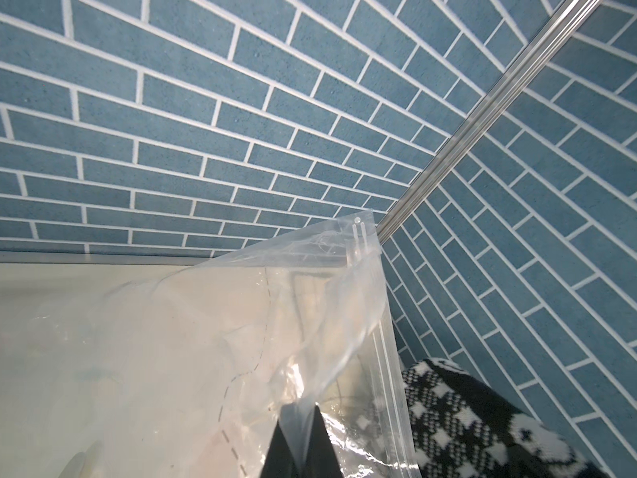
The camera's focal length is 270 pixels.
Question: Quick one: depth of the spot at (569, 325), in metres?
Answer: about 0.449 m

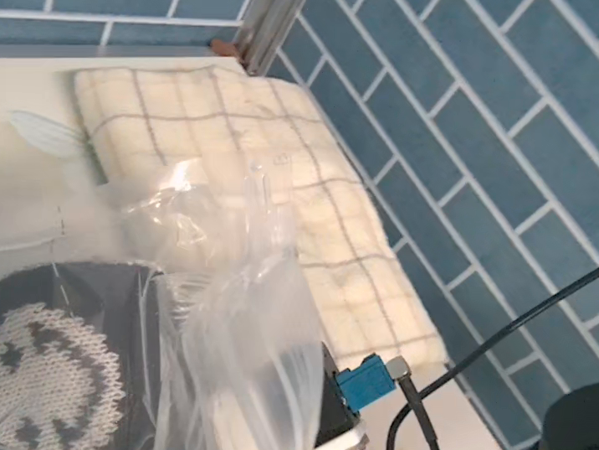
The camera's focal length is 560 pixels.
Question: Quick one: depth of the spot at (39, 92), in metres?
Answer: about 0.426 m

